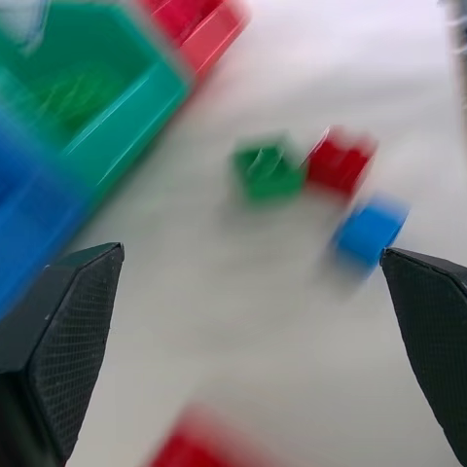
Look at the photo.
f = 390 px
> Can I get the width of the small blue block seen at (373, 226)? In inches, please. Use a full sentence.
The small blue block seen at (373, 226) has a width of 0.9 in.
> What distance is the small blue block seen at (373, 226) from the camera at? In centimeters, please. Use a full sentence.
The distance between the lens and the small blue block seen at (373, 226) is 18.7 cm.
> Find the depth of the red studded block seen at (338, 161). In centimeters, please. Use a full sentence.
The distance between the lens and the red studded block seen at (338, 161) is 21.0 cm.
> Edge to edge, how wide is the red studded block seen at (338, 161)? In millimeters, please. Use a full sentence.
The red studded block seen at (338, 161) measures 31 mm across.
